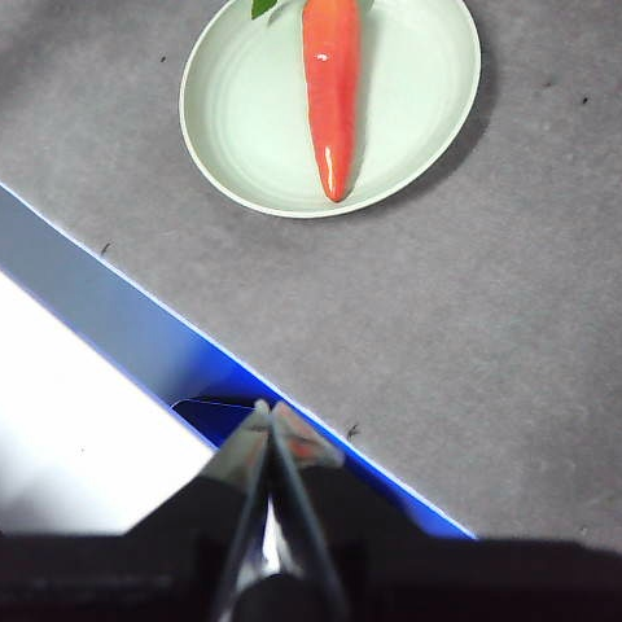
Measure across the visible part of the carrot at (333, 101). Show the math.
Real size ≈ 3.0 cm
Endpoints: (309, 101), (355, 101)
Size in the image = 355 - 309 = 46 px
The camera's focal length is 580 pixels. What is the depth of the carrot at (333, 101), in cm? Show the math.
Depth = focal length * real size / size in the image = 580 * 3.0 / 46 = 37.8 cm
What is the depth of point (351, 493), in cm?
9.2
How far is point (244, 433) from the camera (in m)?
0.114
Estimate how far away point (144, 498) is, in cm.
37.1
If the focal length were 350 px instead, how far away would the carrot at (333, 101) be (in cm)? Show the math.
Depth = focal length * real size / size in the image = 350 * 3.0 / 46 = 22.8 cm
